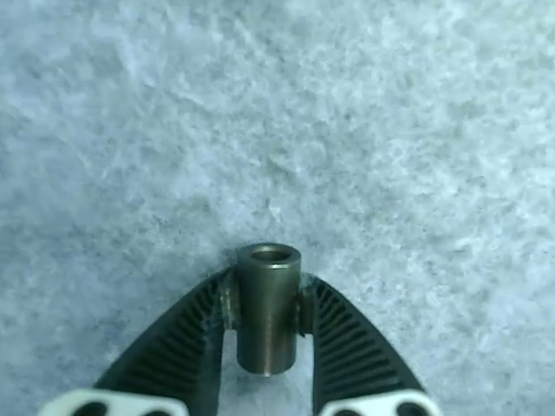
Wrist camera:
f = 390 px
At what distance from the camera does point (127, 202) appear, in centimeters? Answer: Roughly 12.1 cm
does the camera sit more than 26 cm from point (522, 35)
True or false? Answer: False
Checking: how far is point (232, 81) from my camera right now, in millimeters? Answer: Roughly 109 mm
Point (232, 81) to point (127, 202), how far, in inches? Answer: Roughly 2.0 in
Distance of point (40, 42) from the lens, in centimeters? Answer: Roughly 10.6 cm
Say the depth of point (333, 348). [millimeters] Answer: Roughly 92 mm
